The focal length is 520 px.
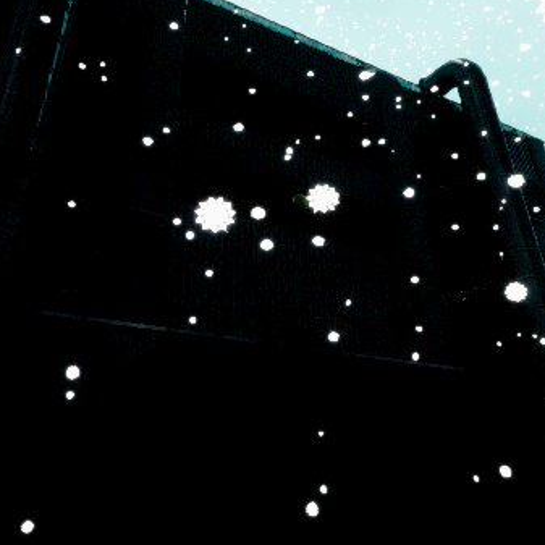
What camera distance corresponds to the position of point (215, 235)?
1176 centimetres

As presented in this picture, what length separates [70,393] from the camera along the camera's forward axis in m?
7.44

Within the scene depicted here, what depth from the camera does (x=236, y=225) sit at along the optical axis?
1215cm

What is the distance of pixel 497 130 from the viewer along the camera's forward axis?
16364 millimetres

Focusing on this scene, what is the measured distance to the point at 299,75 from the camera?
601 inches

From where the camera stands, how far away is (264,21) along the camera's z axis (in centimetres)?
1503

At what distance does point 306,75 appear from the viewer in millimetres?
15427

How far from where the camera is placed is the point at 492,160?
16.0 metres
